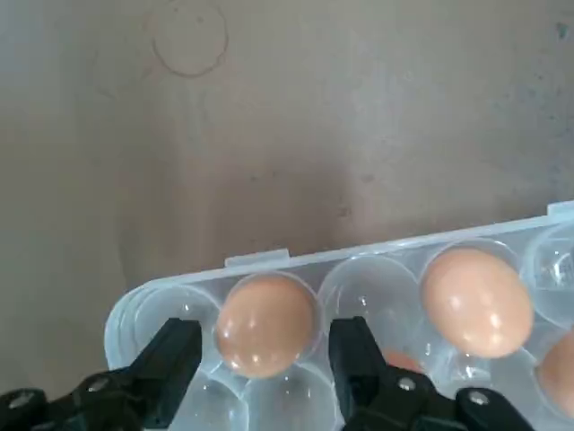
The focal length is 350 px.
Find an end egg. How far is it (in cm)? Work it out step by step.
Location: (265, 323)
Edges: (265, 276), (265, 376)
Apparent size = 376 - 276 = 100 px
Physical size ≈ 4.2 cm
Distance = focal length · physical size / apparent size = 350 · 4.2 / 100 = 14.7 cm
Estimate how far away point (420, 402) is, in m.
0.086
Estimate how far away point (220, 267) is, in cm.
19.8
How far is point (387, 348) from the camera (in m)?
0.169
